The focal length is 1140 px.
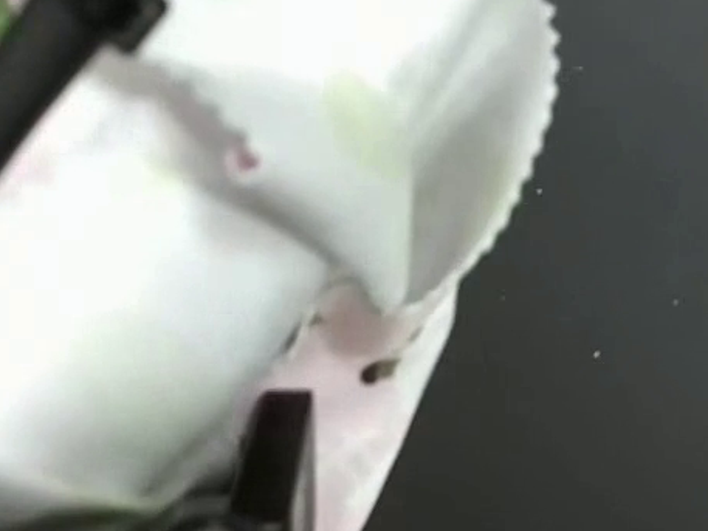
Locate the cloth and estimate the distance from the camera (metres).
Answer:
(65, 318), 0.112 metres

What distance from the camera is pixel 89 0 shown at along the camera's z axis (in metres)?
0.10

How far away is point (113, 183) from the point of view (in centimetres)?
11.4

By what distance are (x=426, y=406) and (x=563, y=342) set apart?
0.05 meters

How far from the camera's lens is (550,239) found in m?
0.36

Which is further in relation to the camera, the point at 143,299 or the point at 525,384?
the point at 525,384

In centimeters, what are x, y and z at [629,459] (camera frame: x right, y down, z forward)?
(9.2, 6.5, 37.3)

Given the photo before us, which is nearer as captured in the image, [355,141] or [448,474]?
[355,141]

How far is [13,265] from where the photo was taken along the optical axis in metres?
0.11

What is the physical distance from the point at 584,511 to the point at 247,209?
28.6cm

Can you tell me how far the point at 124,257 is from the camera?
0.11 m

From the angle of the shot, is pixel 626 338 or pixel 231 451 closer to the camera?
pixel 231 451

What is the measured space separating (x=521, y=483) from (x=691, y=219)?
10.3cm

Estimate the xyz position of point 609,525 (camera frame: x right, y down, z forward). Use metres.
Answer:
(0.086, 0.088, 0.375)

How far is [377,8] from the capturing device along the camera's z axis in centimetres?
11.5

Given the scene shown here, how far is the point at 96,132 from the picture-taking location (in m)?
0.11

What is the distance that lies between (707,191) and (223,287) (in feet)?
0.92

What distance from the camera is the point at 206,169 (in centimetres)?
11.4
